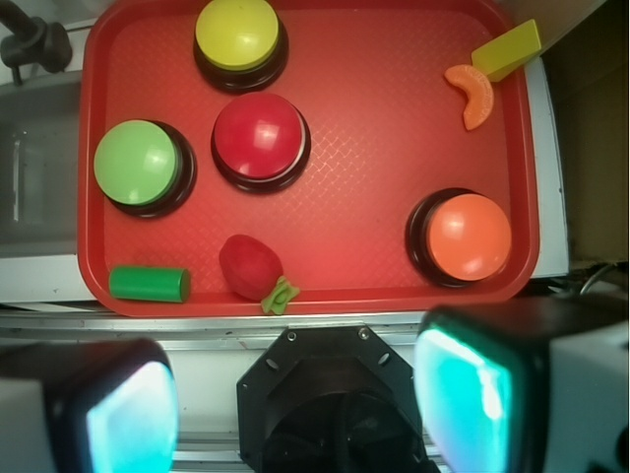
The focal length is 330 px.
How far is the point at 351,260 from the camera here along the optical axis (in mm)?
287

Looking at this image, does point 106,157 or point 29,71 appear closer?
point 106,157

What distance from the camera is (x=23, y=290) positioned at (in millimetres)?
283

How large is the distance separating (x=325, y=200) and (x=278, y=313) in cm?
10.6

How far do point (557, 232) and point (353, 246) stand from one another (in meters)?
0.20

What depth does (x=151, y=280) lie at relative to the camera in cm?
26.2

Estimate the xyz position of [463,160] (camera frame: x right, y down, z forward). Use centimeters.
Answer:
(14.9, -7.4, 28.9)

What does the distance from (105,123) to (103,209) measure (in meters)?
0.08

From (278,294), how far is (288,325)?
33mm

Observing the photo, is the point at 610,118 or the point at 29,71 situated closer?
the point at 610,118

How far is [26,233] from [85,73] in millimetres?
157

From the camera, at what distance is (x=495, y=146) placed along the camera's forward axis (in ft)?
0.95

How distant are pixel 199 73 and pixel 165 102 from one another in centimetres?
4.1

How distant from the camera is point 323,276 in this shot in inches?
11.28

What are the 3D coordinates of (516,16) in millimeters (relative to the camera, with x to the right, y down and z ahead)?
(193, -200, 262)

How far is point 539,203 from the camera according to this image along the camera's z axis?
29.1cm

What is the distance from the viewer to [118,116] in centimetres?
28.8

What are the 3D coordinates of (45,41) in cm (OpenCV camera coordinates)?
(-23.0, -18.1, 26.5)

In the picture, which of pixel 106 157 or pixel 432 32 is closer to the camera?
pixel 106 157

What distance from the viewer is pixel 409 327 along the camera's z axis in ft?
0.91

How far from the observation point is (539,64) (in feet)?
0.97
